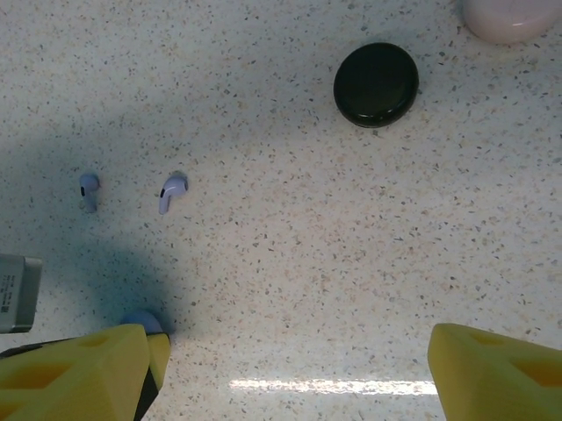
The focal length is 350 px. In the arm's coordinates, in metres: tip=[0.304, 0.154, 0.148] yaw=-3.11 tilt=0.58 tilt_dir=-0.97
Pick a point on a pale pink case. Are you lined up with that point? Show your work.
Pale pink case: pixel (507, 17)
Spot straight below the gripper: (357, 270)
Offset right in the picture ≈ 0.082 m
Offset up in the picture ≈ 0.136 m
Picture right, in the arm's axes = (cos(yaw), sin(yaw)) = (cos(-3.11), sin(-3.11)) = (-1.000, -0.032)
Picture up, in the arm's axes = (-sin(yaw), cos(yaw)) = (0.032, -1.000)
Move = offset right · picture right + offset up · picture up = 0.082 · (-1.000, -0.032) + 0.136 · (0.032, -1.000) = (-0.078, -0.139) m
New position = tip + move = (0.304, 0.154) + (-0.078, -0.139) = (0.226, 0.015) m
Distance to move = √((-0.078)² + (-0.139)²) = 0.159 m
Lined up (within 0.02 m)? 0.159 ≥ 0.02, so no
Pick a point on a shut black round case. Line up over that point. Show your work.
Shut black round case: pixel (376, 84)
Spot straight below the gripper: (357, 270)
Offset right in the picture ≈ 0.017 m
Offset up in the picture ≈ 0.112 m
Picture right, in the arm's axes = (cos(yaw), sin(yaw)) = (cos(-3.11), sin(-3.11)) = (-1.000, -0.032)
Picture up, in the arm's axes = (-sin(yaw), cos(yaw)) = (0.032, -1.000)
Move = offset right · picture right + offset up · picture up = 0.017 · (-1.000, -0.032) + 0.112 · (0.032, -1.000) = (-0.013, -0.113) m
New position = tip + move = (0.304, 0.154) + (-0.013, -0.113) = (0.291, 0.041) m
Distance to move = √((-0.013)² + (-0.113)²) = 0.114 m
Lined up already (within 0.02 m)? 0.114 ≥ 0.02, so no
